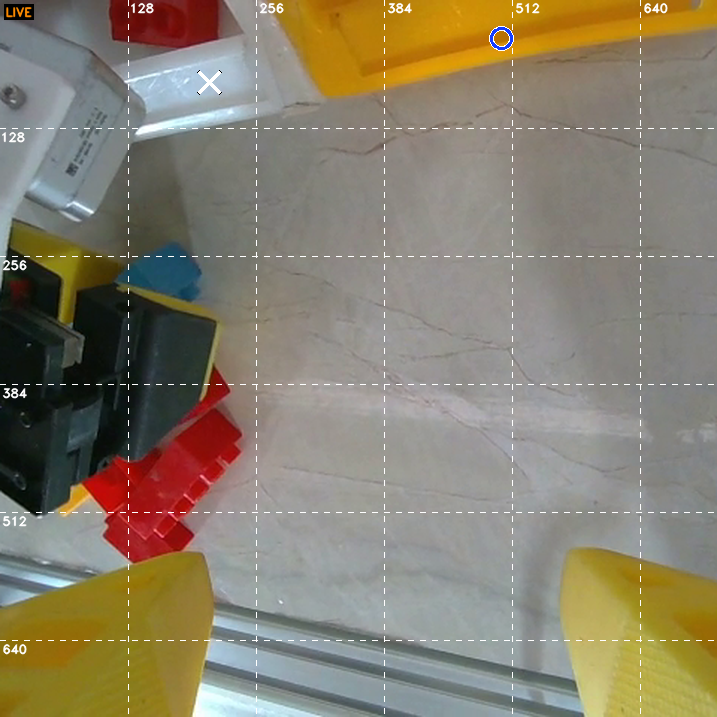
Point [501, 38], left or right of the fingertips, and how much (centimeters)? right by 3.3 cm
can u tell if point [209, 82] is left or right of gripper left
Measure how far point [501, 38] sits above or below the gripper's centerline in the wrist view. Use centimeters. up by 8.1 cm
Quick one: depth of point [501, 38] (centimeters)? around 15.9 cm
